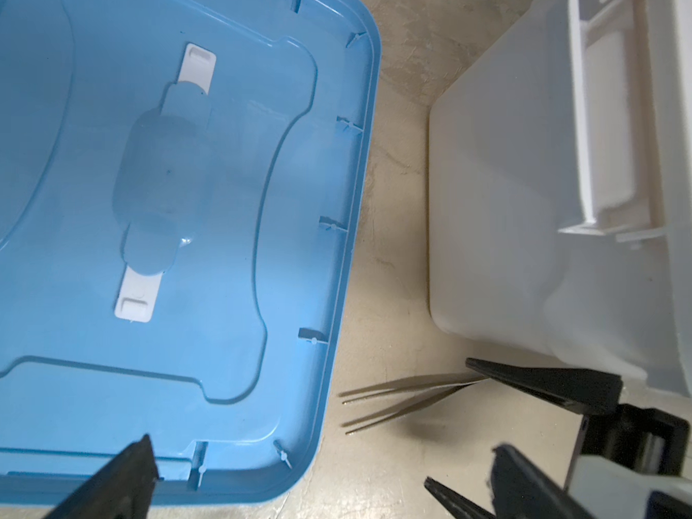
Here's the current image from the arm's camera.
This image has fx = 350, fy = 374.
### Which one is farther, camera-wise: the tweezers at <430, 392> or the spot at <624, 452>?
tweezers at <430, 392>

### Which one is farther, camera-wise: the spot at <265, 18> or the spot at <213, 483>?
spot at <265, 18>

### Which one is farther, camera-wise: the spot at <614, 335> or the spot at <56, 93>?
spot at <56, 93>

